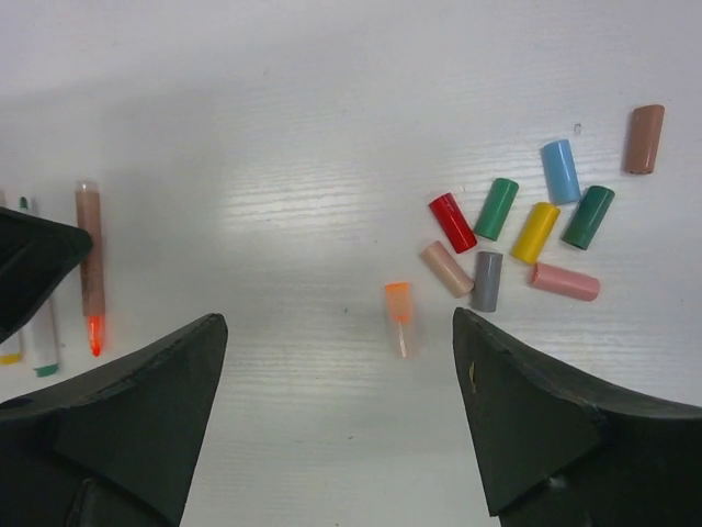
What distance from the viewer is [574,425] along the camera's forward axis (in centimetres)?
6.9

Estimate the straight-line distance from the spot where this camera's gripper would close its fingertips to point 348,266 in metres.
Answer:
0.09

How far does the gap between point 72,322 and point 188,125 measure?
5.61 inches

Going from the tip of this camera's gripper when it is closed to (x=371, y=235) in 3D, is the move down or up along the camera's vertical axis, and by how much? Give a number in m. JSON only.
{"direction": "up", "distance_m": 0.036}

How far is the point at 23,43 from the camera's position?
10.26 inches

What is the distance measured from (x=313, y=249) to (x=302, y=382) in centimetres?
7.6

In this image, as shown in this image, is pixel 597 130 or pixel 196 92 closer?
pixel 597 130

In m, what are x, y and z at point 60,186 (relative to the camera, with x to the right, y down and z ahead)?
(-0.179, -0.049, 0.263)

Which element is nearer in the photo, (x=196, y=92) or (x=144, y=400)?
(x=144, y=400)

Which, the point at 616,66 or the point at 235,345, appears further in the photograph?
the point at 235,345

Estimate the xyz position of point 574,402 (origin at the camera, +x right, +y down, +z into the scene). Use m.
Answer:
(0.037, 0.023, 0.072)

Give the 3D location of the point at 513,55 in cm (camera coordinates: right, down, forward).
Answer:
(8.1, -10.6, 21.6)

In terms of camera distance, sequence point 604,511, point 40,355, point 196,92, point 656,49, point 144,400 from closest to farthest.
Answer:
1. point 604,511
2. point 144,400
3. point 656,49
4. point 196,92
5. point 40,355

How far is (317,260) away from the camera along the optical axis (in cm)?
24.0

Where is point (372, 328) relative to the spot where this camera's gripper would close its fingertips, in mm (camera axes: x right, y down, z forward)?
(16, 15, 88)

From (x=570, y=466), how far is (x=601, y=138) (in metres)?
0.19

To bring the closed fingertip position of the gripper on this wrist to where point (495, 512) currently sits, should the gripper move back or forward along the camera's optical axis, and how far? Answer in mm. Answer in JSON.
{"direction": "back", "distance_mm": 40}

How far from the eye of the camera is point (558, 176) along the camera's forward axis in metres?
0.21

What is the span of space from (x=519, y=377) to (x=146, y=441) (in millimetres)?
81

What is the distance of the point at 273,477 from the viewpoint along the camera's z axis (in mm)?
253

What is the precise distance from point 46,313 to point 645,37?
0.37 m

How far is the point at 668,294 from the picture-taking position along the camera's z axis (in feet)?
0.69

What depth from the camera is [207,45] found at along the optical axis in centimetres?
24.2

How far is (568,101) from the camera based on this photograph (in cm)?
21.3

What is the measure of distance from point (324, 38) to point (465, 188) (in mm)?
110

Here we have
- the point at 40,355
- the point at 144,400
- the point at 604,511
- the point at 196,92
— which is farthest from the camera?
the point at 40,355

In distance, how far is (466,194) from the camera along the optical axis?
224mm
